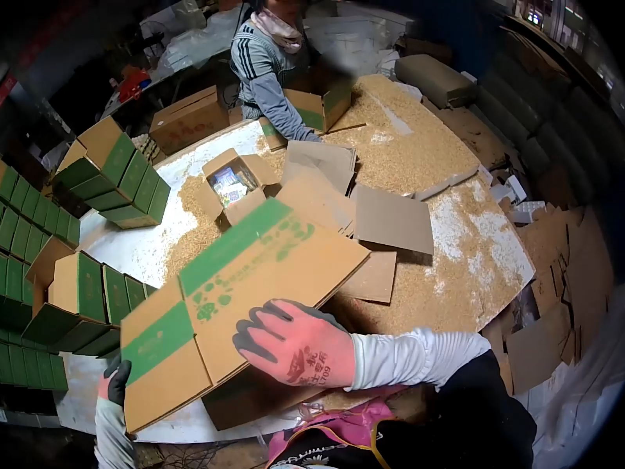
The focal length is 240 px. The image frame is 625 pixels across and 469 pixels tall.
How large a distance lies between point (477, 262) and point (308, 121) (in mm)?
845

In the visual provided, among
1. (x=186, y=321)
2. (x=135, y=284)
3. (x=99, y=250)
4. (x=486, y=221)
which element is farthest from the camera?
(x=99, y=250)

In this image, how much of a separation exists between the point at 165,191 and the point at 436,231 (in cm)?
107.6

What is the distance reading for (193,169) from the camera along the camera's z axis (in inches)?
38.00

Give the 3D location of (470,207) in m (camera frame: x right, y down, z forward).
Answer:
(0.591, -0.095, 0.749)

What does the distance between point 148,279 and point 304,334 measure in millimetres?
820

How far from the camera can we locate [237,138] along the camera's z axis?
40.26 inches

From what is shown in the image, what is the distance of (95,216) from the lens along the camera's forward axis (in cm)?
90.9

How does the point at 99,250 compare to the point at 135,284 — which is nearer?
the point at 135,284

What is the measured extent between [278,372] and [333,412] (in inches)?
18.04

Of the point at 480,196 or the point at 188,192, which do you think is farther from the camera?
the point at 188,192

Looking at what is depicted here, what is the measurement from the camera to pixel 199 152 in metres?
1.021

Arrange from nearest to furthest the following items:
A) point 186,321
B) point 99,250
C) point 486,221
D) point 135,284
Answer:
point 186,321 → point 135,284 → point 486,221 → point 99,250

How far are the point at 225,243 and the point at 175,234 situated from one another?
53.9 centimetres

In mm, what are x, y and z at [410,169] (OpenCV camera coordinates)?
(335, -217, 743)

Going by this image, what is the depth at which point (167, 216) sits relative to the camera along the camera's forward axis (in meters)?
0.871

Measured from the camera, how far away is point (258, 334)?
231 millimetres

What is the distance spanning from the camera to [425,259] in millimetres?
688

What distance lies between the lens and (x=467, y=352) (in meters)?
0.244

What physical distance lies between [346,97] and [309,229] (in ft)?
2.792

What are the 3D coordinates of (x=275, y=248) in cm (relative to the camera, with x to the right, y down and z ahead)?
(-5.6, 2.1, 36.1)

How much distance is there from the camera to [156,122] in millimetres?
1546
